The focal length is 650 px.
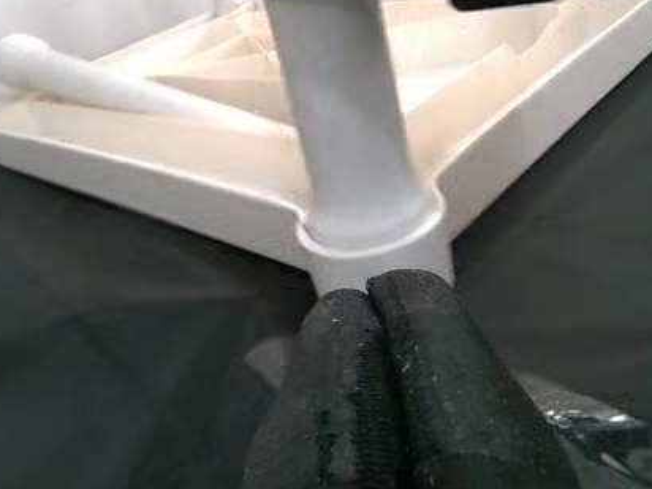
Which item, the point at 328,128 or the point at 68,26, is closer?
the point at 328,128

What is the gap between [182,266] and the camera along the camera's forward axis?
295 mm

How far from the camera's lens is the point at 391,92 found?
0.648 feet

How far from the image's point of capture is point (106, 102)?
464mm

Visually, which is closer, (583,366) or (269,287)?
(583,366)

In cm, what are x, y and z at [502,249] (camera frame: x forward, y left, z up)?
(24.2, -6.7, -0.2)

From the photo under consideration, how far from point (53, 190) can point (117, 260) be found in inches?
5.94

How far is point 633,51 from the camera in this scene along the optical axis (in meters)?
0.346

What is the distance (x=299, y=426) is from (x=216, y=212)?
23.0cm

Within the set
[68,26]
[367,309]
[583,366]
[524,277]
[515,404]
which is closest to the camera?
[515,404]

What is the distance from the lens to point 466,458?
5.9 centimetres

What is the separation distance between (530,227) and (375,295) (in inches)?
7.00

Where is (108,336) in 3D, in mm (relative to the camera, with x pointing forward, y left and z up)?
(259, 89, -38)

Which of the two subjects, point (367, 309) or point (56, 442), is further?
point (56, 442)

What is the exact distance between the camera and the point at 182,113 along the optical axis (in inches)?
16.35

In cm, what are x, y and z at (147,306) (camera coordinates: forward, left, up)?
(27.1, 7.6, -2.6)

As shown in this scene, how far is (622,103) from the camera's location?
1.085ft

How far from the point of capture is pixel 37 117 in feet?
1.658

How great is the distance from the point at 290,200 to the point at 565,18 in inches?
9.06

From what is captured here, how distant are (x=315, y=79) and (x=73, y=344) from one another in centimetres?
15.2

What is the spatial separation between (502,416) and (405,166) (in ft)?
0.502

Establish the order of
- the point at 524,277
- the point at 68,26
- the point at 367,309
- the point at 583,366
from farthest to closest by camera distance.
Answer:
the point at 68,26 → the point at 524,277 → the point at 583,366 → the point at 367,309

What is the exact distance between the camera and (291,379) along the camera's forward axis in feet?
0.248
